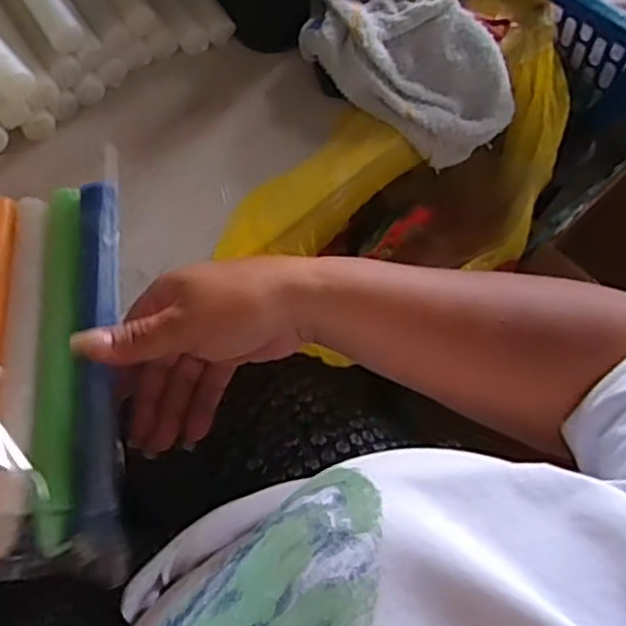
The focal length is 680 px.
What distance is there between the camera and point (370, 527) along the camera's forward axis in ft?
0.886

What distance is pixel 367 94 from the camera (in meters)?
0.471

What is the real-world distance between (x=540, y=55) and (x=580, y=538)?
0.439m

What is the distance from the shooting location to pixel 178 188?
0.449 metres

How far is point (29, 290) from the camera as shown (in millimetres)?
395

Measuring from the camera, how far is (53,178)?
1.405ft

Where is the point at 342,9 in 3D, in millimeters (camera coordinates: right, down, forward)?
(21, -217, 466)

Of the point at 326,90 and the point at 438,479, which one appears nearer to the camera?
the point at 438,479

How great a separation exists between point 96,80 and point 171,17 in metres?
0.086

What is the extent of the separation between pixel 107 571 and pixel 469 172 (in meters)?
0.445

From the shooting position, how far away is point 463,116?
49.8cm

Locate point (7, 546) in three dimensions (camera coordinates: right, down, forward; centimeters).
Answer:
(-15.8, 11.9, 35.3)

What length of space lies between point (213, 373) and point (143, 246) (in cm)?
10.1

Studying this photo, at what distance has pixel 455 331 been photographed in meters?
0.360

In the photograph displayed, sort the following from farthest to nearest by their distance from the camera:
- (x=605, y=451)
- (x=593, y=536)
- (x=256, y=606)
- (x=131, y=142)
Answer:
(x=131, y=142), (x=605, y=451), (x=256, y=606), (x=593, y=536)

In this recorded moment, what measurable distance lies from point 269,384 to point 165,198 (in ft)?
0.568

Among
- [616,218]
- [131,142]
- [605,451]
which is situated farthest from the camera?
[616,218]

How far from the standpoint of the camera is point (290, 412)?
533 mm

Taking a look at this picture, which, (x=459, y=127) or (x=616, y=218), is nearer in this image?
(x=459, y=127)

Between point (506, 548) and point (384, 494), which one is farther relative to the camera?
point (384, 494)

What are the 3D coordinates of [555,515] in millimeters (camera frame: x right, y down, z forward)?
(82, 68, 256)

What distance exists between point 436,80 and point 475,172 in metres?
0.150

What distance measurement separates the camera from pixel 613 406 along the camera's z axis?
335 mm
